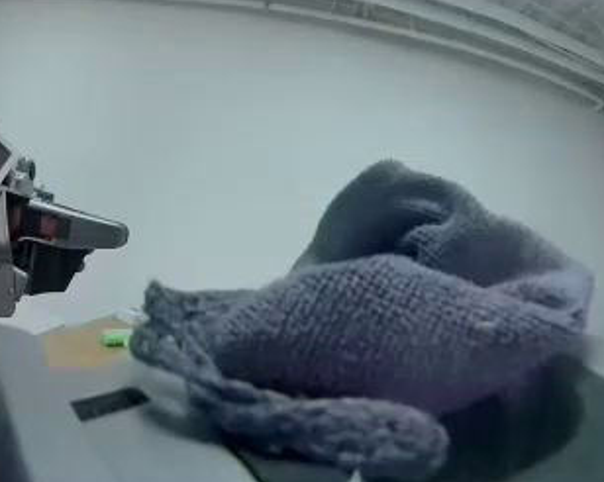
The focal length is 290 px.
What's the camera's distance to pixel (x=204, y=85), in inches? around 67.7 in
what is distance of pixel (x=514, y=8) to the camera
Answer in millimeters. around 1183 mm
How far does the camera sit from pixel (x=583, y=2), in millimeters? around 851 mm
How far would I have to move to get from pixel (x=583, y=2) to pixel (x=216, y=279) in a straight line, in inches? around 108.4 in
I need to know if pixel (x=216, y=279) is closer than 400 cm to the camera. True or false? true
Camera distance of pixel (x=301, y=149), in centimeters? around 163.7 cm
